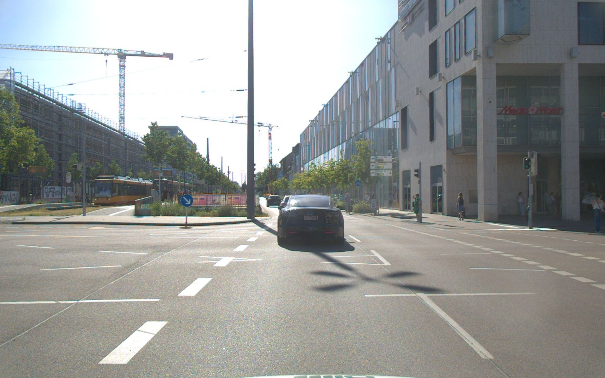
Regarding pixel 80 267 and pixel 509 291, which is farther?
pixel 80 267

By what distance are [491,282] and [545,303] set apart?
1550 mm

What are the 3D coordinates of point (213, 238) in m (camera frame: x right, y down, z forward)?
(-3.17, 1.69, 17.14)

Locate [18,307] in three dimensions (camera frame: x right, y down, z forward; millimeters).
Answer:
(-3706, 1485, 6520)

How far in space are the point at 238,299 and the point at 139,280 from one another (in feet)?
7.95

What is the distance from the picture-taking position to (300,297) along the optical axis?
7.30 meters

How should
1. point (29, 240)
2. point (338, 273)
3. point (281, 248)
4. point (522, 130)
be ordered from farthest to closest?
point (522, 130)
point (29, 240)
point (281, 248)
point (338, 273)

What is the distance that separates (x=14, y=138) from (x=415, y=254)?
3122 inches

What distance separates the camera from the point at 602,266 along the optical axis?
10314 millimetres

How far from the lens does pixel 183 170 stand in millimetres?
45492

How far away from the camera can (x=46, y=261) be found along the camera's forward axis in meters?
11.1

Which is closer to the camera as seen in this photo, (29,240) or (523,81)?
(29,240)

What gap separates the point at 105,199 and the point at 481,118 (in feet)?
131

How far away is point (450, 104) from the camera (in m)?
36.1

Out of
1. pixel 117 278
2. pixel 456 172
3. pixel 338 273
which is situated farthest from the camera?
pixel 456 172

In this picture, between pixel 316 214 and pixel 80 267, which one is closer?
pixel 80 267

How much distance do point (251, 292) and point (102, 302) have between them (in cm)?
211

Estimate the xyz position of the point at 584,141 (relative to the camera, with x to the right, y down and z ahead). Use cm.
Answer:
(1881, -286, 3448)

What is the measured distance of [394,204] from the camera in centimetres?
5074

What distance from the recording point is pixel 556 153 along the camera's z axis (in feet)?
122

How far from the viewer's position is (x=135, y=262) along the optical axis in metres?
11.0

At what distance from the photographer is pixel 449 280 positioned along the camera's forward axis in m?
8.67

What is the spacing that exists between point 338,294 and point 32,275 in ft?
18.4
